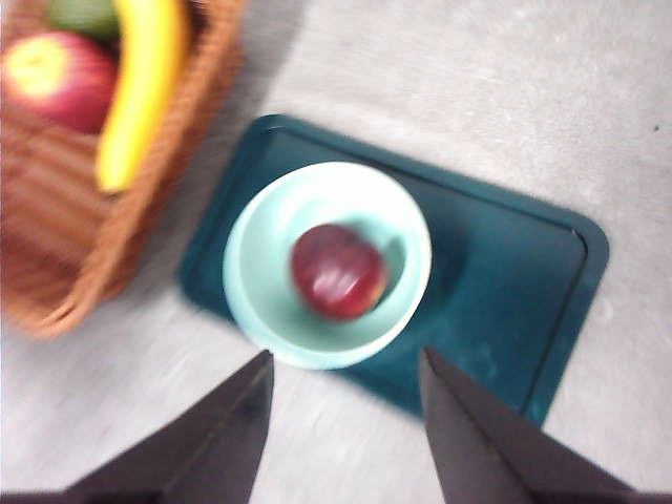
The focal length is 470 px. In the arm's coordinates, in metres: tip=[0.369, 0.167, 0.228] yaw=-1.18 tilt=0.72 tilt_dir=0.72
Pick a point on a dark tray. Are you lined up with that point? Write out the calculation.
Dark tray: at (519, 263)
Where the gripper would land, going straight down: (426, 386)
Offset right in the image ≈ 0.063 m
Offset up in the image ≈ 0.077 m
Image right, in the arm's axes = (cos(yaw), sin(yaw)) = (cos(-1.18), sin(-1.18)) = (0.381, -0.925)
Image up, in the arm's axes = (-sin(yaw), cos(yaw)) = (0.925, 0.381)
Move = offset right × image right + offset up × image up = 0.063 × (0.381, -0.925) + 0.077 × (0.925, 0.381) = (0.095, -0.029) m
Target = tip + move = (0.369, 0.167) + (0.095, -0.029) = (0.464, 0.138) m
Distance to move = √(0.095² + (-0.029)²) = 0.099 m
Lined up (within 0.02 m)? 0.099 ≥ 0.02, so no
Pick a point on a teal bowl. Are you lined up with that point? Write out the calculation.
Teal bowl: at (351, 194)
Where the gripper would land, going straight down: (426, 386)
Offset right in the image ≈ -0.039 m
Offset up in the image ≈ 0.120 m
Image right, in the arm's axes = (cos(yaw), sin(yaw)) = (cos(-1.18), sin(-1.18)) = (0.381, -0.925)
Image up, in the arm's axes = (-sin(yaw), cos(yaw)) = (0.925, 0.381)
Move = offset right × image right + offset up × image up = -0.039 × (0.381, -0.925) + 0.120 × (0.925, 0.381) = (0.096, 0.082) m
Target = tip + move = (0.369, 0.167) + (0.096, 0.082) = (0.465, 0.249) m
Distance to move = √(0.096² + 0.082²) = 0.126 m
Lined up (within 0.02 m)? 0.126 ≥ 0.02, so no
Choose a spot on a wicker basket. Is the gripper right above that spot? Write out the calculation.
Wicker basket: at (74, 238)
Where the gripper would land, going straight down: (426, 386)
Offset right in the image ≈ -0.270 m
Offset up in the image ≈ 0.111 m
Image right, in the arm's axes = (cos(yaw), sin(yaw)) = (cos(-1.18), sin(-1.18)) = (0.381, -0.925)
Image up, in the arm's axes = (-sin(yaw), cos(yaw)) = (0.925, 0.381)
Move = offset right × image right + offset up × image up = -0.270 × (0.381, -0.925) + 0.111 × (0.925, 0.381) = (0.000, 0.292) m
Target = tip + move = (0.369, 0.167) + (0.000, 0.292) = (0.369, 0.459) m
Distance to move = √(0.000² + 0.292²) = 0.292 m
Lined up (within 0.02 m)? 0.292 ≥ 0.02, so no
